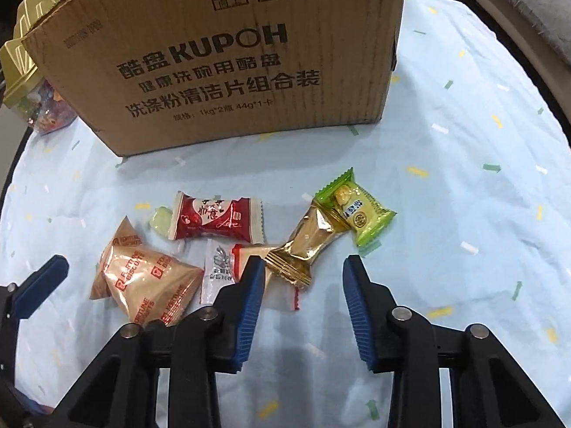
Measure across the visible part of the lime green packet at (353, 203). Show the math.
Real span ≈ 4.3 cm
Opposite edges: (333, 181), (379, 232)
Apparent span = √((379 − 333)² + (232 − 181)²) = 69 px
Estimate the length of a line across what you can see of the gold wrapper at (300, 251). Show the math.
Real span ≈ 5.0 cm
Opposite edges: (282, 277), (331, 208)
Apparent span = √((331 − 282)² + (277 − 208)²) = 85 px
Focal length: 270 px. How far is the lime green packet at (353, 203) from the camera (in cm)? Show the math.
Depth = focal length × real span / apparent span = 270 × 4.3 / 69 = 16.8 cm
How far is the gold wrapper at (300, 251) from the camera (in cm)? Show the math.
Depth = focal length × real span / apparent span = 270 × 5.0 / 85 = 15.9 cm
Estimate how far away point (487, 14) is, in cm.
82.6
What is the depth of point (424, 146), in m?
0.187
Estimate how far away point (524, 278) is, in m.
0.136
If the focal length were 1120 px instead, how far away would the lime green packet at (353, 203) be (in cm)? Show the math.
Depth = focal length × real span / apparent span = 1120 × 4.3 / 69 = 69.8 cm
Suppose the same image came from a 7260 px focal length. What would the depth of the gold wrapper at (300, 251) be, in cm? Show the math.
Depth = focal length × real span / apparent span = 7260 × 5.0 / 85 = 427.1 cm
